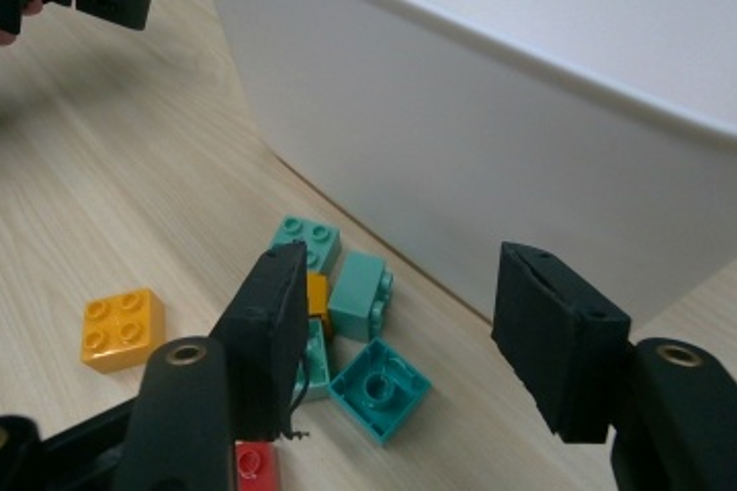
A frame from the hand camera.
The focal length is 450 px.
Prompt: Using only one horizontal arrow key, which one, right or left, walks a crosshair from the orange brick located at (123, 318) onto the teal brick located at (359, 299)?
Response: right

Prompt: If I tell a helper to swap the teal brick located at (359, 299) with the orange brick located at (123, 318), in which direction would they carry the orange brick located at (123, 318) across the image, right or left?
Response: right

